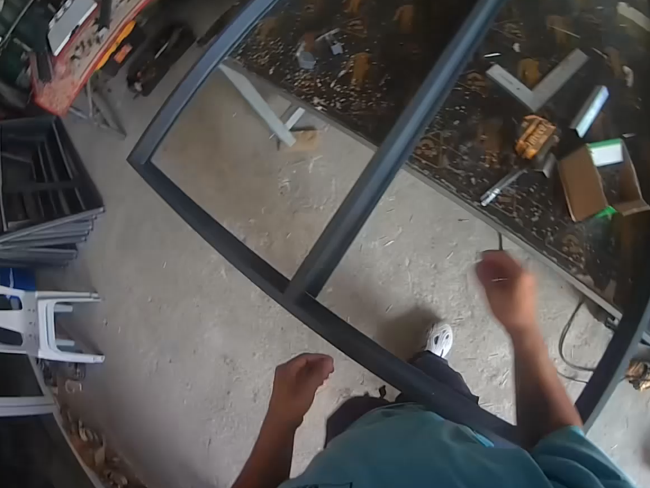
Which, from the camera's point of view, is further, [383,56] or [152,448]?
[152,448]

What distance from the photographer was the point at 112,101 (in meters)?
2.048

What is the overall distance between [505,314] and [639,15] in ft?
3.017

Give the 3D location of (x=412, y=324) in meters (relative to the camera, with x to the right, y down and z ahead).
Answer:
(0.333, 0.320, 1.301)

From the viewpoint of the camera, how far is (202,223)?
696mm

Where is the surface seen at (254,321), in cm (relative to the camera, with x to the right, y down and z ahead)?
(-31.1, 34.0, 147.5)

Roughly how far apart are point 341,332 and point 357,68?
1.789 feet

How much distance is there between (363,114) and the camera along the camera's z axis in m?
0.669

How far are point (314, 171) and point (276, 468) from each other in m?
1.253

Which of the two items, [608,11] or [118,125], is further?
[118,125]

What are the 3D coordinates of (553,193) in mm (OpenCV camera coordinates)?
(413, -83, 527)

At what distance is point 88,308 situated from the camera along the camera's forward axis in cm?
177.5

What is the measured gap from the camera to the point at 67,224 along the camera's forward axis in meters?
1.913

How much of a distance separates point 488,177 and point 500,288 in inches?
9.58

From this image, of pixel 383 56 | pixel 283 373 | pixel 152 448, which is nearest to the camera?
pixel 283 373

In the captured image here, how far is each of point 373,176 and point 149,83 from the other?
197.9 cm

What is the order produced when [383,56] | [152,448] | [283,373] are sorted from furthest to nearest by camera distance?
[152,448]
[383,56]
[283,373]

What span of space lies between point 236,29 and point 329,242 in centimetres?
67.0

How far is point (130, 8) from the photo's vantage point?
1308 millimetres

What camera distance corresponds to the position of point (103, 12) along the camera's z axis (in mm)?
1181

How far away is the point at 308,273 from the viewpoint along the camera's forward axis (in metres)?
0.608

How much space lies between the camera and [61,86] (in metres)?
1.305
